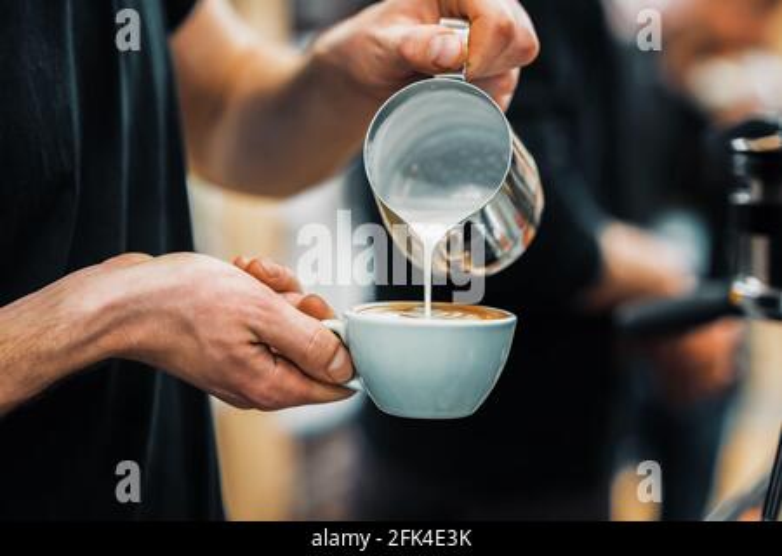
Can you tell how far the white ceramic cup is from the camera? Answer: 90.9 cm
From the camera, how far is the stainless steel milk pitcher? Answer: 99.2 cm
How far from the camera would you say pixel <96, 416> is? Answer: 105.7 cm
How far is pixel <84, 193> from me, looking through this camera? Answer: 102.7 cm
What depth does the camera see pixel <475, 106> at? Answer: 97.0 cm
